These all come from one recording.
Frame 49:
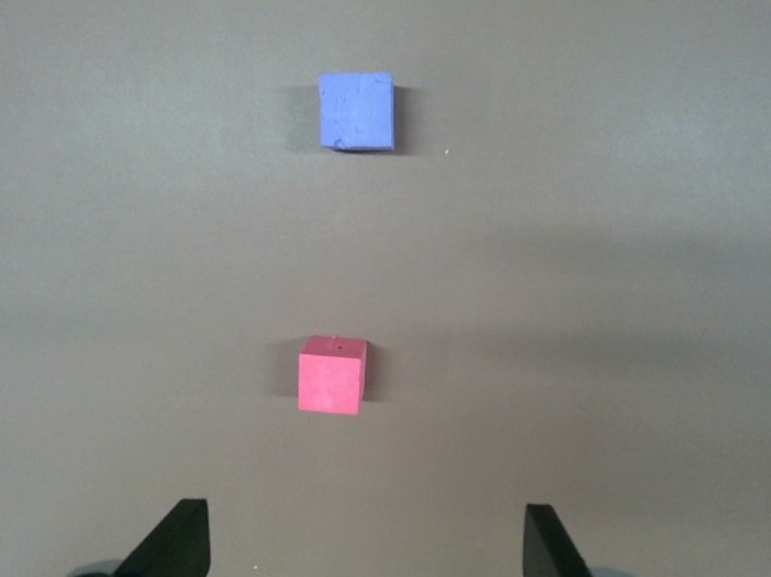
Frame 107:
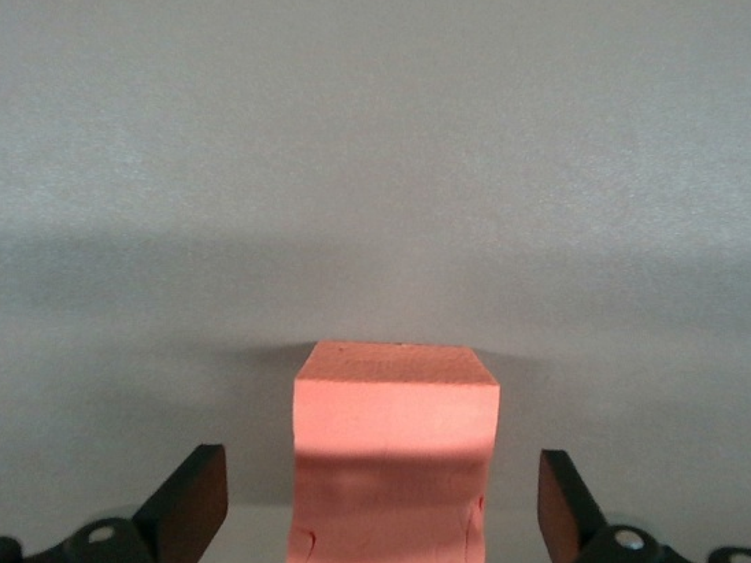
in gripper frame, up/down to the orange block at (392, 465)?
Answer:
Roughly 1.0cm up.
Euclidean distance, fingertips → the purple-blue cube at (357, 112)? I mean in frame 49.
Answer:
Around 37.9cm to the purple-blue cube at (357, 112).
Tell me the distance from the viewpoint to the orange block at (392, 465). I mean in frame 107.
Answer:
Roughly 15.1cm.
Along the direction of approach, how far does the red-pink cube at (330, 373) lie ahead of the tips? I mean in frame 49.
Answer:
About 35.4cm along the axis.
